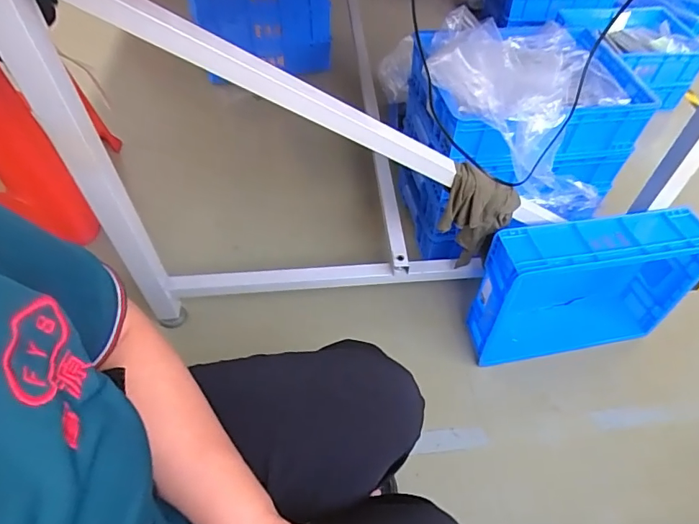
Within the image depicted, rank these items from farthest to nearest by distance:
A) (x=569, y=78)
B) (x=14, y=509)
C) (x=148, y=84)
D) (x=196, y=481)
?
(x=148, y=84), (x=569, y=78), (x=196, y=481), (x=14, y=509)

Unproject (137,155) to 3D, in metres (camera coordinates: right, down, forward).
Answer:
(-0.542, -0.274, 1.273)

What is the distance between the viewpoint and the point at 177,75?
1.462m

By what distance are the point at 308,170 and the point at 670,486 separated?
997mm

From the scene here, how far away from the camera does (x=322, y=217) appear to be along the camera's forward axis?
119.1cm

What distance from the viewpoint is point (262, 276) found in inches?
36.36

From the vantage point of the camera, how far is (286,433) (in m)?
0.443

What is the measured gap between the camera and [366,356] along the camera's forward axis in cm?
48.8

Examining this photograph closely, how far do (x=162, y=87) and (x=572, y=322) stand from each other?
132.6cm

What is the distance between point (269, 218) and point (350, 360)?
0.793 metres

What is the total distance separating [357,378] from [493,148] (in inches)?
21.74

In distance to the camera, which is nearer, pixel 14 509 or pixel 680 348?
pixel 14 509

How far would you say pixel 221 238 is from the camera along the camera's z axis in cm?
122.2

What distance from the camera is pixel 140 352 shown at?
38.1cm

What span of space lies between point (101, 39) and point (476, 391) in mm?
1313

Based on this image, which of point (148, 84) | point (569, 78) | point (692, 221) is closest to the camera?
point (692, 221)

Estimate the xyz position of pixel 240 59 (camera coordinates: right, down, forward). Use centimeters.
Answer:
(-12.9, -24.2, 58.1)

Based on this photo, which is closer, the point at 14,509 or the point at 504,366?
the point at 14,509

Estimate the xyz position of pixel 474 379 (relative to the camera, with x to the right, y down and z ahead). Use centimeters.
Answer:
(25.5, 23.8, 94.5)

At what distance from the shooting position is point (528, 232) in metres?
0.792

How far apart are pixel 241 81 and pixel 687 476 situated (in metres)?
0.988

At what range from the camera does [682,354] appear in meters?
0.976

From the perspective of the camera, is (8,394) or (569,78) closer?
(8,394)
